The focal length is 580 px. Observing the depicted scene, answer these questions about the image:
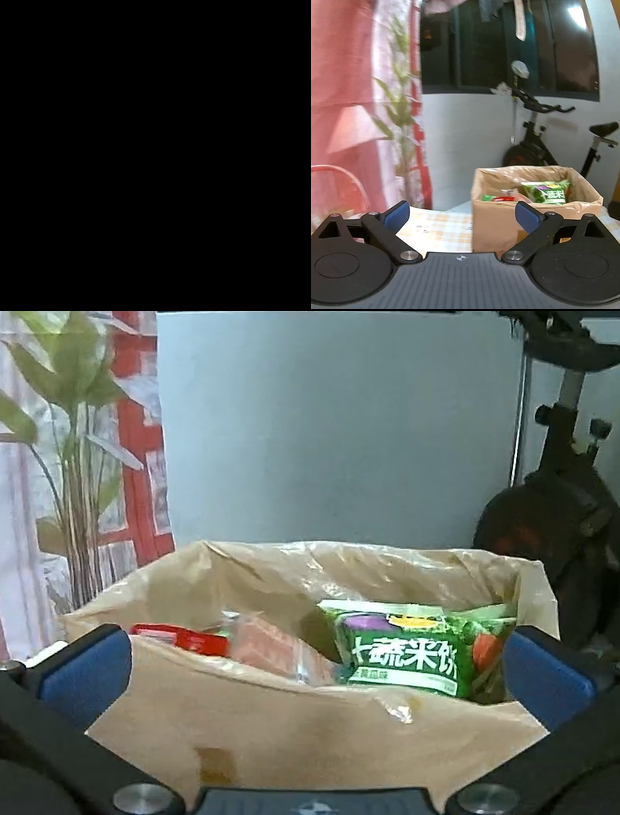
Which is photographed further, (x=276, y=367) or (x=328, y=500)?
(x=328, y=500)

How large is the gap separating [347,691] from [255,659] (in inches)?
4.06

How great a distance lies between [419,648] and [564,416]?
1.119 m

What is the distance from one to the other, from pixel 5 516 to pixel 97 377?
261 millimetres

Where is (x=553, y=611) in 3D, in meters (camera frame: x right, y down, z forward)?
(0.156, 0.035, 0.354)

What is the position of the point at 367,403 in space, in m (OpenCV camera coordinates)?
(0.147, -0.408, 1.462)

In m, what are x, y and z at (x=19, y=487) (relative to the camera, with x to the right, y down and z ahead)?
(-0.392, -0.093, 0.718)

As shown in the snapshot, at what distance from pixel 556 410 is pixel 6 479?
1193 millimetres

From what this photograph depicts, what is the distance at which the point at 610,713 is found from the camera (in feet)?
0.243

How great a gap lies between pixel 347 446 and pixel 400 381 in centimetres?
23.4

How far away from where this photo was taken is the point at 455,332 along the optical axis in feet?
5.032

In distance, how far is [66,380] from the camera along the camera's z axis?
2.497ft

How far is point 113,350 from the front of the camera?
2.741 feet

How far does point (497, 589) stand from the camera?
447 millimetres

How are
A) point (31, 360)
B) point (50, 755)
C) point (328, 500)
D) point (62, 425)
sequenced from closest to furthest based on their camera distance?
point (50, 755), point (31, 360), point (62, 425), point (328, 500)

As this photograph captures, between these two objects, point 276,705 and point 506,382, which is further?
point 506,382

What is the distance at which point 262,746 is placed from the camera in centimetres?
32.0

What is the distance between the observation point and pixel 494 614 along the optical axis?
0.416 meters

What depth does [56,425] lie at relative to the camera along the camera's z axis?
76.2 cm

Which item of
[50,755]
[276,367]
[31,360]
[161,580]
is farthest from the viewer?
[276,367]

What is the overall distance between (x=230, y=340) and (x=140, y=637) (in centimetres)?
107.4

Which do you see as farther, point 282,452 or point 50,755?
point 282,452

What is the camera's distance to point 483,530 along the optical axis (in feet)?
5.314
